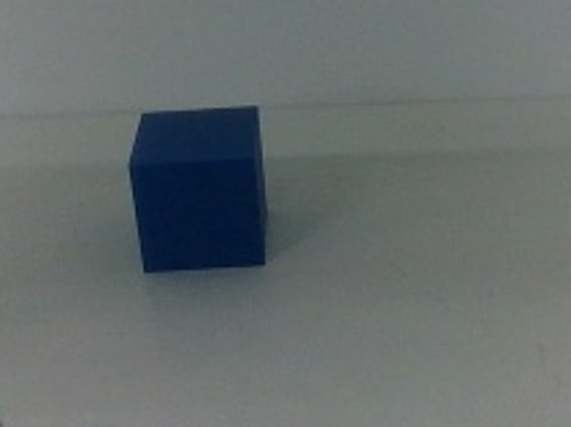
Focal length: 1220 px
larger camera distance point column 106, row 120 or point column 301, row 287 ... Point column 106, row 120
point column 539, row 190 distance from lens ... 22.2 inches
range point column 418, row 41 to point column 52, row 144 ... 7.8 inches
